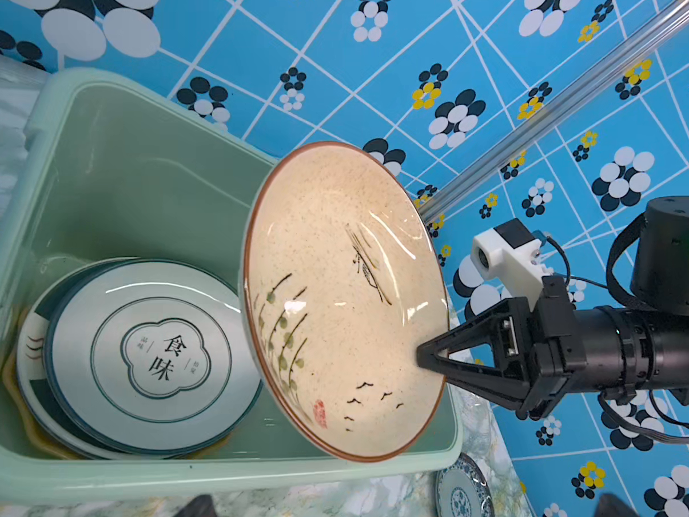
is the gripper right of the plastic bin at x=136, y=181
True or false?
true
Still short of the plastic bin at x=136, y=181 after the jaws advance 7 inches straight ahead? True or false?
true
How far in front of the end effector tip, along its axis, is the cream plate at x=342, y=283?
0.164 meters
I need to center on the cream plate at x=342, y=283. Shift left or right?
left
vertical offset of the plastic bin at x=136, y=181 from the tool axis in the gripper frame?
0.025 meters up
